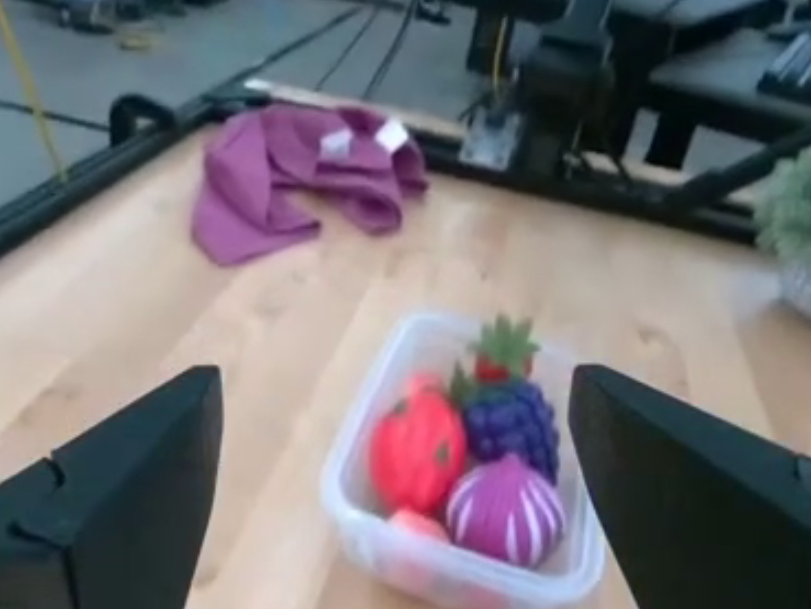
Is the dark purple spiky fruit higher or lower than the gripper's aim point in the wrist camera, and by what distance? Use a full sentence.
In the wrist camera image, the vertical offset of the dark purple spiky fruit from the gripper's pointing line is 12.7 cm down.

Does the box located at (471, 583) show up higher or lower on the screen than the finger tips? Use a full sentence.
The box located at (471, 583) is lower in the camera image.

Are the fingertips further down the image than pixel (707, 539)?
No.

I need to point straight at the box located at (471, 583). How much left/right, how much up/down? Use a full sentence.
Centering the claw on the box located at (471, 583) means moving it 4.3 cm right and 15.6 cm down.

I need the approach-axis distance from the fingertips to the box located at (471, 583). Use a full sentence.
The gripper's remaining advance to be level with the box located at (471, 583) is 12.9 cm.

